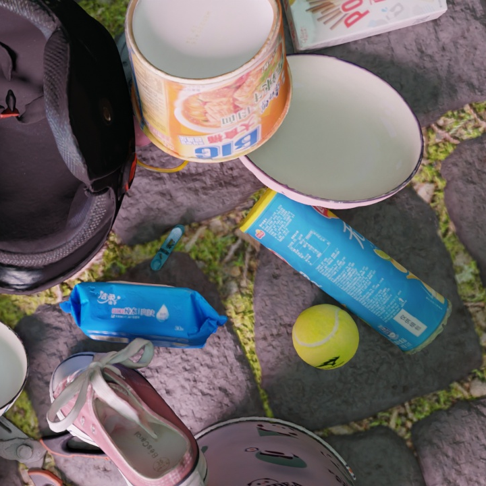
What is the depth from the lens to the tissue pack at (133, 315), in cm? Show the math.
Edge pixels: (60, 306), (227, 320)
Actual size across the view ≈ 16.6 cm
Apparent size = √((227 - 60)² + (320 - 306)²) = 168 px
Focal length ≈ 620 px
Depth = focal length × actual size / apparent size = 620 × 16.6 / 168 = 61.3 cm
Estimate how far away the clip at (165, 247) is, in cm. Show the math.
Edge pixels: (182, 224), (152, 270)
Actual size across the view ≈ 5.7 cm
Apparent size = √((182 - 152)² + (270 - 224)²) = 55 px
Depth = focal length × actual size / apparent size = 620 × 5.7 / 55 = 64.3 cm
